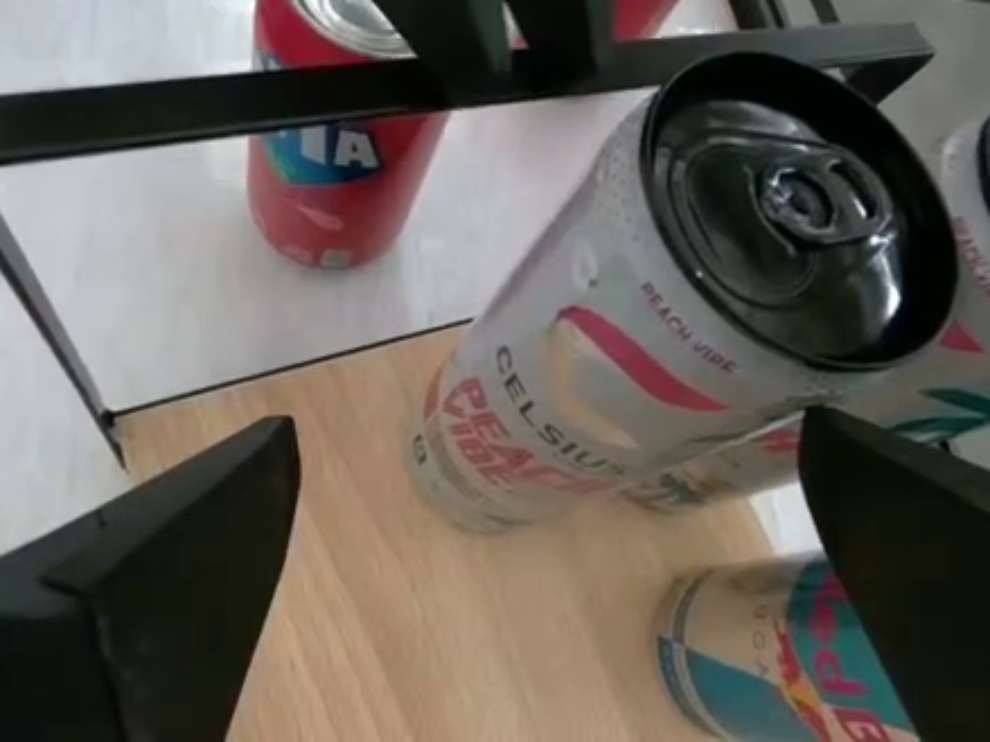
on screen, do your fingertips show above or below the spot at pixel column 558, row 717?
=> Above.
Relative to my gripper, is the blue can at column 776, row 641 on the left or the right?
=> Right.
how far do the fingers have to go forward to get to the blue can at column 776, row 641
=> 5.5 cm.
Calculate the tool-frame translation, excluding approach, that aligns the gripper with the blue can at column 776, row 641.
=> 6.9 cm to the right and 8.6 cm down.
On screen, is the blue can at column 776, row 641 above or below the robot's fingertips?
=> Below.
